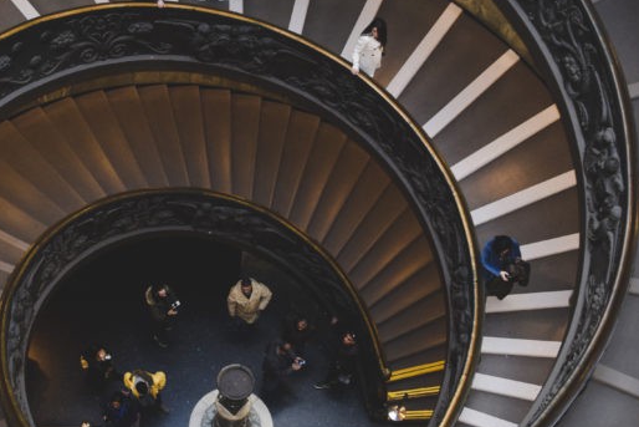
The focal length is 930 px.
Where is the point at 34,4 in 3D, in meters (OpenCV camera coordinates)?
(-3.78, -2.78, 11.91)

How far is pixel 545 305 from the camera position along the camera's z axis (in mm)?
10682

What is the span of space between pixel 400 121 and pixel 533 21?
2.16m

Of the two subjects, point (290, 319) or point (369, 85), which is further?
point (290, 319)

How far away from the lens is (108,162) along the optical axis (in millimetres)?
13322

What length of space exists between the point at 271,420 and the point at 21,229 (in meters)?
4.73

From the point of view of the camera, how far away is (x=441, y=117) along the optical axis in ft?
39.5

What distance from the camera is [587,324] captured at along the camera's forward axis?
28.6 feet

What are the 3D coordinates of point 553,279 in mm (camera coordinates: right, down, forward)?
(2538, 707, 10767)

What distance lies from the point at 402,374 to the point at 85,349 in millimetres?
4887

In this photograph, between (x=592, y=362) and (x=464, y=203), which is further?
(x=464, y=203)

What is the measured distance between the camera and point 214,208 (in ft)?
45.6

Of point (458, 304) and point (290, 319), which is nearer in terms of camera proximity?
point (458, 304)

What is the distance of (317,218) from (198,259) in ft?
9.93

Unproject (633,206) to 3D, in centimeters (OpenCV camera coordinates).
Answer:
(260, -8, 826)

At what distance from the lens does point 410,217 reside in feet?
44.6

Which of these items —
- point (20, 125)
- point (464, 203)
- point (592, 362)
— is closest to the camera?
point (592, 362)

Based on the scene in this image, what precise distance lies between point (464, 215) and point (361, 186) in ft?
10.7

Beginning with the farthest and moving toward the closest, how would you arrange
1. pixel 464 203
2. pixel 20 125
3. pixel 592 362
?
pixel 20 125
pixel 464 203
pixel 592 362

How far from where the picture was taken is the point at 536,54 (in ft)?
32.9

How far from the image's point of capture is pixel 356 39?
12.5 metres

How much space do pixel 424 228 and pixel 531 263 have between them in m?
1.63

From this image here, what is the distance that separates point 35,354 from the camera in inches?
558
